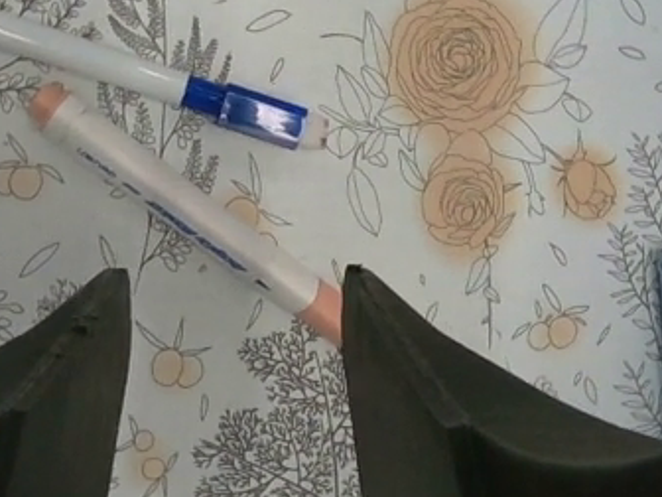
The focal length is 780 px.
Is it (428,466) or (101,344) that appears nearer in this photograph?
(428,466)

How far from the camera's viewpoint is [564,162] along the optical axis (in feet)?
0.79

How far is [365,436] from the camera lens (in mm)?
125

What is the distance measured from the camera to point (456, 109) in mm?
229

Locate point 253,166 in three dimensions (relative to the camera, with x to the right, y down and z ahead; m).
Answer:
(-0.022, -0.023, 0.217)

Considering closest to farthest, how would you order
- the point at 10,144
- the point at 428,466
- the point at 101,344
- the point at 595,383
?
the point at 428,466 < the point at 101,344 < the point at 10,144 < the point at 595,383

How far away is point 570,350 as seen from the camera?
0.823 feet

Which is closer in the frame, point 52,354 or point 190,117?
point 52,354

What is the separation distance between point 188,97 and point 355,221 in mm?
61

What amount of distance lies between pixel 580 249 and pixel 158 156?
0.428 feet

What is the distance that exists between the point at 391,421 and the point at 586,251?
0.530ft

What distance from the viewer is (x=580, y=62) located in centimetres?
23.6

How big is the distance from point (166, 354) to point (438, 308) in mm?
81

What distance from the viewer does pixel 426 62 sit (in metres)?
0.22

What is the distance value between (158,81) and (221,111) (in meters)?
0.02

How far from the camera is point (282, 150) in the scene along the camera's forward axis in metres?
0.22

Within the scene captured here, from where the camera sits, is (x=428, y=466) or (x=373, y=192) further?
(x=373, y=192)

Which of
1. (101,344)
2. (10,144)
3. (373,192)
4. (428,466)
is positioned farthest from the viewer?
(373,192)

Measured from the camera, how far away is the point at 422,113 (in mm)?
226

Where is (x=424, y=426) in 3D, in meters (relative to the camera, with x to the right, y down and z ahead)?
(0.010, 0.019, 0.085)

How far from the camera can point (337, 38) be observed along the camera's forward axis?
8.52 inches

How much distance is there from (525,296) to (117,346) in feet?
0.48

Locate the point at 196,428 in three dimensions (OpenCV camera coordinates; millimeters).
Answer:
(-39, 52, 225)
